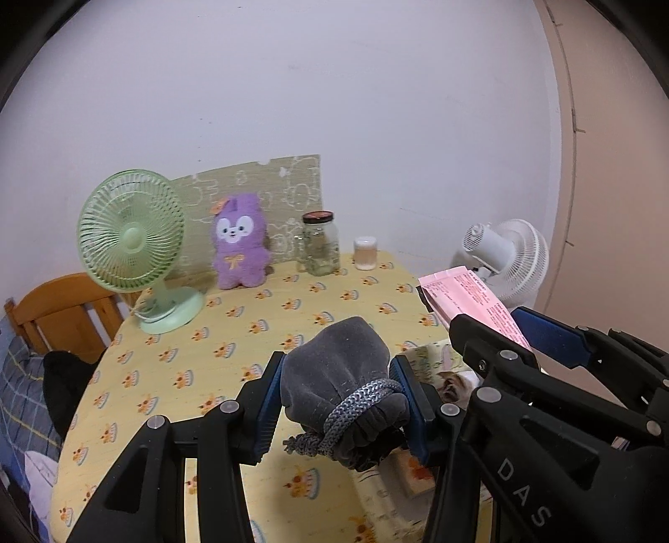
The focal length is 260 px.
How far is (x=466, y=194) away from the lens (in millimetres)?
720

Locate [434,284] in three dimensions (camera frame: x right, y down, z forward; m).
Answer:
(0.056, -0.005, 0.141)

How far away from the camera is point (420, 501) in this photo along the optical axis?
0.17m

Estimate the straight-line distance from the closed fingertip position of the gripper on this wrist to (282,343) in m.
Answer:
0.29

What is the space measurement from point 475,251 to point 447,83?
0.53 m

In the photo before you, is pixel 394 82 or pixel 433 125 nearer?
pixel 394 82

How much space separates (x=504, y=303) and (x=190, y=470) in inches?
31.70

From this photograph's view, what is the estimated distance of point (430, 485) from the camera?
0.17m

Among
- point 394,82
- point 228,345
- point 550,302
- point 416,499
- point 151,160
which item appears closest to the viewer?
point 416,499

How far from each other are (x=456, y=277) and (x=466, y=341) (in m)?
0.05

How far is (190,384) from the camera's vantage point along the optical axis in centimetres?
32.2

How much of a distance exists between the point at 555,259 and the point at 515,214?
348 mm

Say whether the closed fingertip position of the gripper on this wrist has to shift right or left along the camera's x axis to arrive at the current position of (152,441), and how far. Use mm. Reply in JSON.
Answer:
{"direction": "left", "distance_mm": 53}

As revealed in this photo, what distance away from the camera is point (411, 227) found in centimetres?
73.3

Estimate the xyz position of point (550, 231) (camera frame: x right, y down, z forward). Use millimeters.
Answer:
(994, -283, 876)

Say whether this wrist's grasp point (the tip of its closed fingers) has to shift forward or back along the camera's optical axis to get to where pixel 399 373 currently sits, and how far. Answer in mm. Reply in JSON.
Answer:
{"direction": "back", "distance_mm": 35}

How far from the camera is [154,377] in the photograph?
0.33 metres

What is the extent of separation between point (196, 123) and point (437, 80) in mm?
671

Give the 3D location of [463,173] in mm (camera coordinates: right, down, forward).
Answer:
(396, -376, 682)

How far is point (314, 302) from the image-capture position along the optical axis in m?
0.50

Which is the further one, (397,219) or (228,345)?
(397,219)

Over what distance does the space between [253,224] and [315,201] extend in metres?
0.18

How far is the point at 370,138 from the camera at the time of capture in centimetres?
58.4

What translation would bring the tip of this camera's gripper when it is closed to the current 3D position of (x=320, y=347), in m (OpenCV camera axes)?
(-0.006, -0.013, -0.032)

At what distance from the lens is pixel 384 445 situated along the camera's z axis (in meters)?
0.08

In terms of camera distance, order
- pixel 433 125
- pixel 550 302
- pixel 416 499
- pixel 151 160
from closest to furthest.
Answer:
pixel 416 499 < pixel 151 160 < pixel 433 125 < pixel 550 302

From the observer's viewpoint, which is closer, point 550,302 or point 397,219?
point 397,219
